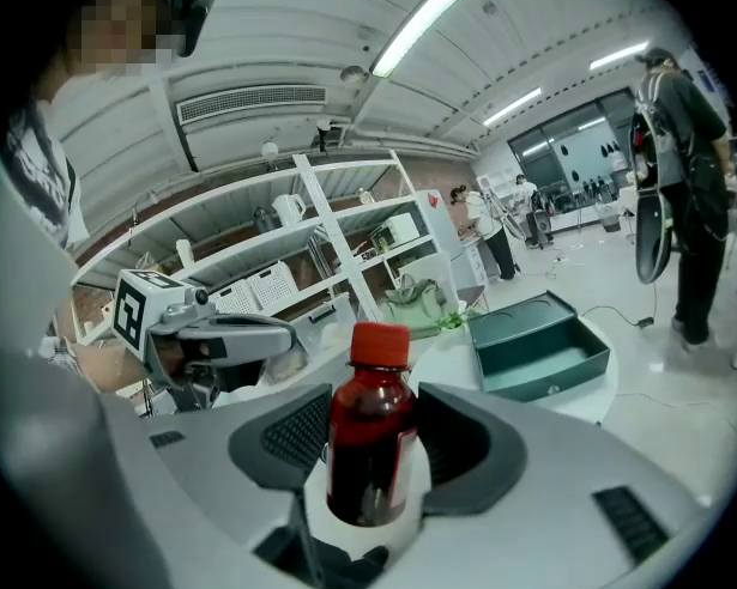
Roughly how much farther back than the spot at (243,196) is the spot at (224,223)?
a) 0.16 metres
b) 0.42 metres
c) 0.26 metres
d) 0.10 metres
a

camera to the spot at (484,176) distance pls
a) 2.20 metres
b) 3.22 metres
b

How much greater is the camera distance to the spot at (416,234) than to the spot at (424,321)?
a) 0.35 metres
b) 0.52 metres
b

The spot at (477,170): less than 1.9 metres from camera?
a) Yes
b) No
b

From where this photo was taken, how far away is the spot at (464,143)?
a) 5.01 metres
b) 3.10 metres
b

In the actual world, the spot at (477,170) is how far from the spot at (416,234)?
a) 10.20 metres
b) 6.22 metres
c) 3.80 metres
c

